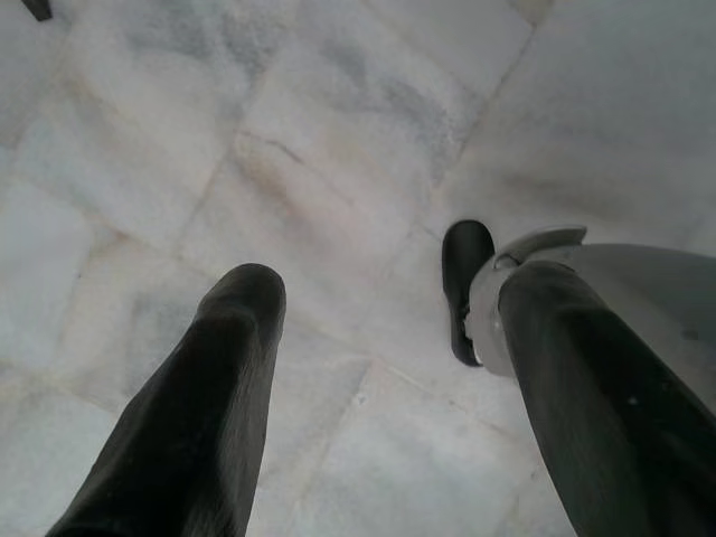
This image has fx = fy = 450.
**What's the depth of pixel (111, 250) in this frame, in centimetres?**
61 centimetres

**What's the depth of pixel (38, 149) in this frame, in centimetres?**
60 centimetres

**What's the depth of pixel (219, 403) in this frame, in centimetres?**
6 centimetres

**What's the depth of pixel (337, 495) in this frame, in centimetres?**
63 centimetres

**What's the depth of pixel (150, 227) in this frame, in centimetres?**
61 centimetres

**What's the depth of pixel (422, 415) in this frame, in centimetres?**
61 centimetres

